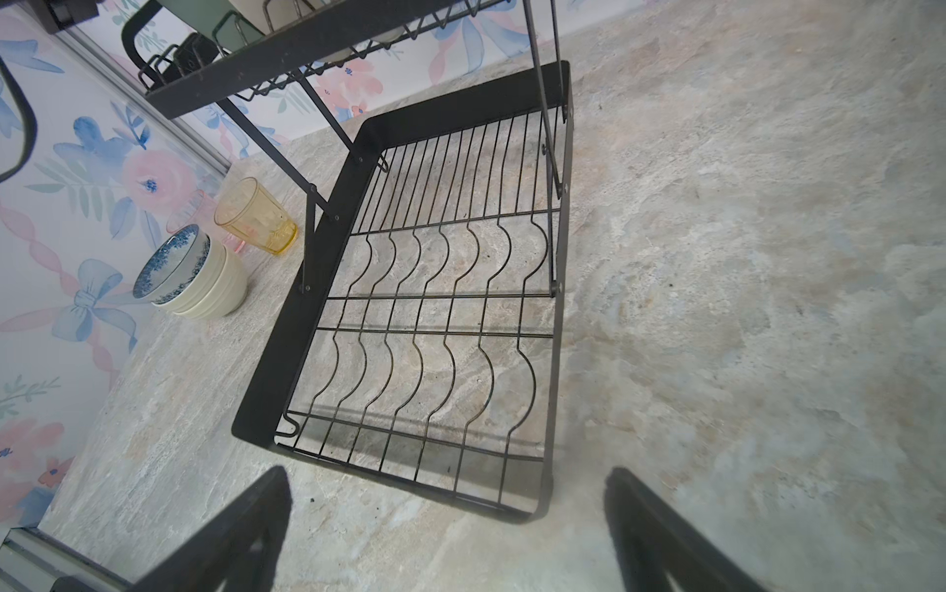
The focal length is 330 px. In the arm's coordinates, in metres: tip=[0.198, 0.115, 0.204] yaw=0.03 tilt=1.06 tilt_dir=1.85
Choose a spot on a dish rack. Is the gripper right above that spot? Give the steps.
Dish rack: at (402, 389)
Where the gripper would land: (549, 500)
Error right in the picture ≈ -0.129 m
Error up in the picture ≈ 0.093 m
Picture right, in the arm's axes = (cos(yaw), sin(yaw)) = (cos(0.03), sin(0.03)) = (1.000, 0.030)
Picture up, in the arm's axes = (-sin(yaw), cos(yaw)) = (-0.030, 1.000)
Move = error right * picture right + error up * picture up = -0.129 * (1.000, 0.030) + 0.093 * (-0.030, 1.000) = (-0.132, 0.089) m
New position = tip + move = (0.198, 0.115) + (-0.132, 0.089) = (0.066, 0.204) m
Length of the move = sqrt((-0.132)^2 + 0.089^2) = 0.159 m
Lined up (within 0.02 m)? 0.159 >= 0.02, so no
